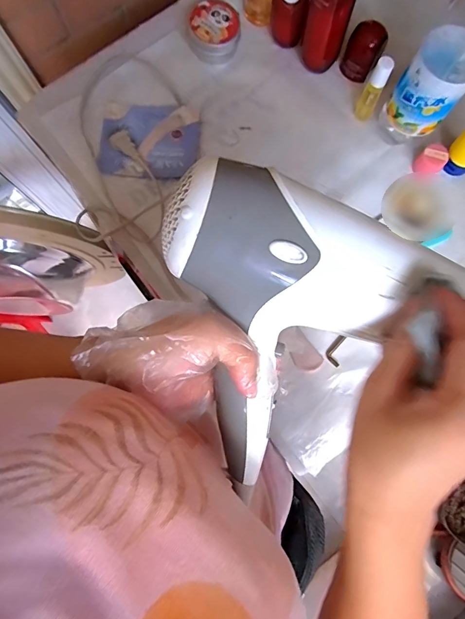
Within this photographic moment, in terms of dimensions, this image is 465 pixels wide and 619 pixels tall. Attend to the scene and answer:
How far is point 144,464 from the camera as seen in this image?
0.187 m

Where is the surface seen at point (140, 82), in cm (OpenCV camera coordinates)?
(-12.7, -31.5, 52.9)

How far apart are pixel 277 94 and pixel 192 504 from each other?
514 millimetres

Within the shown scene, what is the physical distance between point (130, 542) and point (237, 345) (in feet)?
0.359

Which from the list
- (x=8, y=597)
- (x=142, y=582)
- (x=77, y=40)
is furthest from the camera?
(x=77, y=40)

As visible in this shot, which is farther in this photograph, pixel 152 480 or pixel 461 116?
pixel 461 116

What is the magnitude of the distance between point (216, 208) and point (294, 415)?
29.5 centimetres

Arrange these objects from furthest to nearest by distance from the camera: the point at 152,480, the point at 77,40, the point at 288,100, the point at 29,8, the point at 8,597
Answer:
the point at 77,40
the point at 29,8
the point at 288,100
the point at 152,480
the point at 8,597

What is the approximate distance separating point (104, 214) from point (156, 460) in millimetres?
364

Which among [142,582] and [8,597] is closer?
[8,597]

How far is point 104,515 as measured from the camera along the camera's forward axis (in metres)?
0.167

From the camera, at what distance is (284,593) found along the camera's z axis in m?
0.193

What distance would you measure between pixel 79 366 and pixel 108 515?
0.260 ft

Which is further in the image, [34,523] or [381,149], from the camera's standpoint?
[381,149]

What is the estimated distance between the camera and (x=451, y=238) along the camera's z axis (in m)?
0.480

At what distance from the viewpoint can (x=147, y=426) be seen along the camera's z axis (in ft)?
0.664

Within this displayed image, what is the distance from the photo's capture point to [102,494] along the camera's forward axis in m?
0.170

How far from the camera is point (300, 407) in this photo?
432mm

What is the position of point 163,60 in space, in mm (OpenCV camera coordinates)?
(-95, -346, 530)

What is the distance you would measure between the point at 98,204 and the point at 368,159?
0.347m

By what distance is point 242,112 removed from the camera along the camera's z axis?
50.6 cm

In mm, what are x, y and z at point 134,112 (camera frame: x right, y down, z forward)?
(-131, -262, 508)

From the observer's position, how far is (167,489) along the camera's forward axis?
186 mm
